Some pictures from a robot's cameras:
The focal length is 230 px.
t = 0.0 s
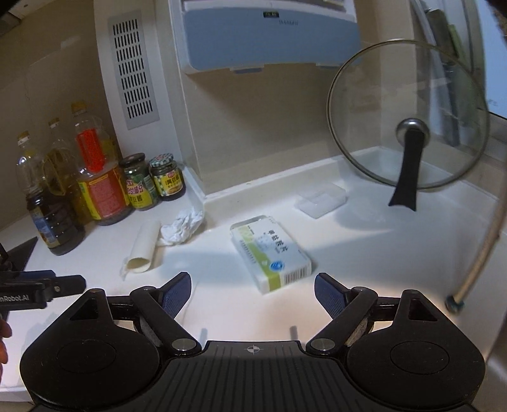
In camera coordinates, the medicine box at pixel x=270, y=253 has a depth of 30.7 centimetres.
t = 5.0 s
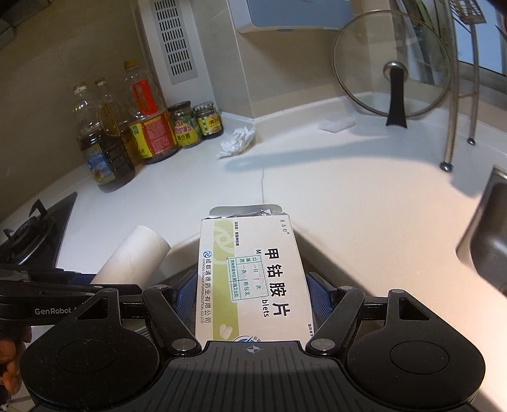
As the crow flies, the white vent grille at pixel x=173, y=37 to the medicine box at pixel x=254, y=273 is 66.9 centimetres.
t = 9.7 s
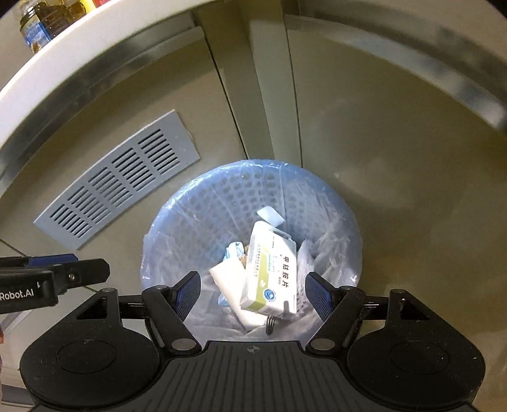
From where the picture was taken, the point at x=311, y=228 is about 30.6 centimetres away.
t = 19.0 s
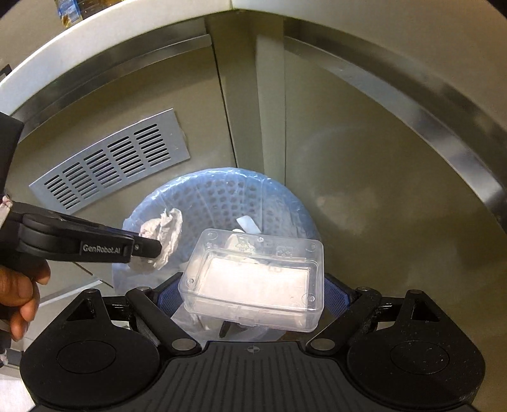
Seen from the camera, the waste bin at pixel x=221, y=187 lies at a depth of 32.8 centimetres.
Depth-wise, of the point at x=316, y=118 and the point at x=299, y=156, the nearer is the point at x=316, y=118.
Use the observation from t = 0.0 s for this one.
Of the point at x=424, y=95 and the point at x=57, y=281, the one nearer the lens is the point at x=57, y=281.
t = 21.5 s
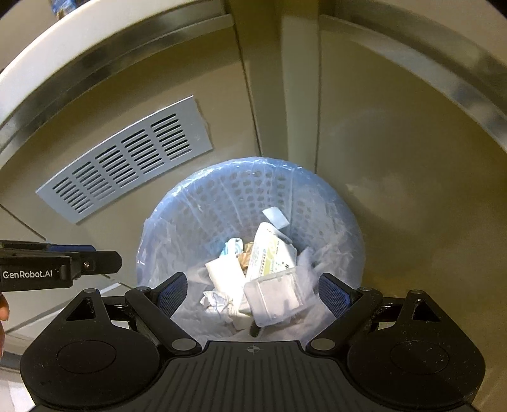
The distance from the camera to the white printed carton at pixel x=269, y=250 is 32.8 centimetres.
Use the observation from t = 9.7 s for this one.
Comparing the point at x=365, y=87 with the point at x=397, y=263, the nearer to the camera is the point at x=365, y=87.
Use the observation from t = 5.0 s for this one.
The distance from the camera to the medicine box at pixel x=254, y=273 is 13.4 centimetres.
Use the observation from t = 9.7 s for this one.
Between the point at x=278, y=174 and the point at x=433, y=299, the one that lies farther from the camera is the point at x=278, y=174.
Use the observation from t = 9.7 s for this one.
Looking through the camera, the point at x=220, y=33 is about 18.3 centimetres away.
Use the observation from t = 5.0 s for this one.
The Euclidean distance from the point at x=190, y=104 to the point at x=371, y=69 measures 58.0 centimetres.
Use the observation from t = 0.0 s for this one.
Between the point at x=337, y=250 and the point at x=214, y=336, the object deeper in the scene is the point at x=337, y=250.
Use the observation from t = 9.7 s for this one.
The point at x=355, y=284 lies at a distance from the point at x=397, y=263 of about 5.0 centimetres.
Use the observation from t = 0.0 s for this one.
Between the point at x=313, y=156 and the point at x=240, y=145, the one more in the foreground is the point at x=240, y=145.
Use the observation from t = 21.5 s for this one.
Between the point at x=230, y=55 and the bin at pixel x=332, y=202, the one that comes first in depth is the point at x=230, y=55.
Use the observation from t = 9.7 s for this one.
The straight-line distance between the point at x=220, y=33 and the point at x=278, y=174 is 18.2 centimetres.
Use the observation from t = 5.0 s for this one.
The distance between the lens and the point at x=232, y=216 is 16.9 centimetres.
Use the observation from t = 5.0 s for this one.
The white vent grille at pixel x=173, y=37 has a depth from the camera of 48.6 centimetres.
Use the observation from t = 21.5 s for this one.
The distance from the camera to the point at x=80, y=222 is 26.7 centimetres.
